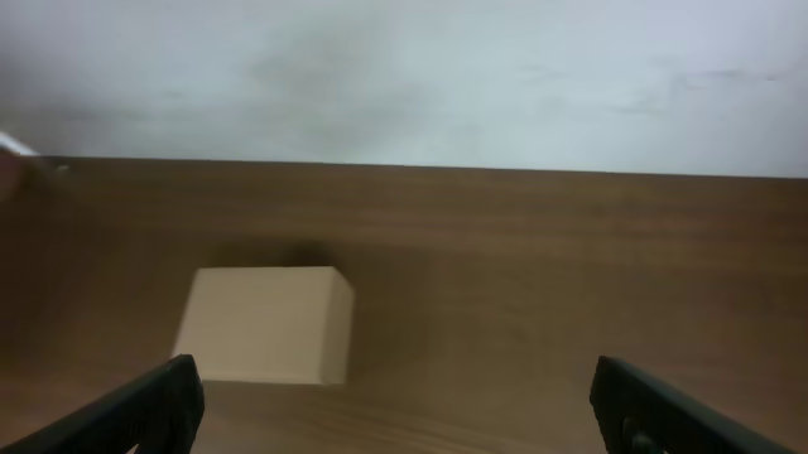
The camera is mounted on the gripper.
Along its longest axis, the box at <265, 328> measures 218 mm.
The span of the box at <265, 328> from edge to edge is 143 mm.
